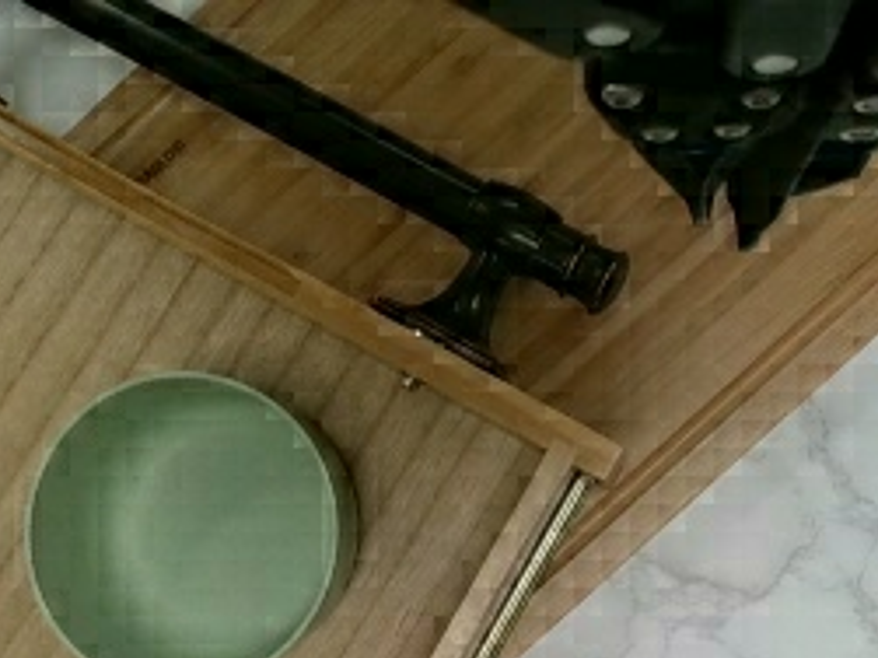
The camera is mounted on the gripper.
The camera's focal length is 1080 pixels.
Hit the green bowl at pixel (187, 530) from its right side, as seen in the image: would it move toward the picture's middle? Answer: No.
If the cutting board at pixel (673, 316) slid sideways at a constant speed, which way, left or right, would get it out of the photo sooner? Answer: Right.
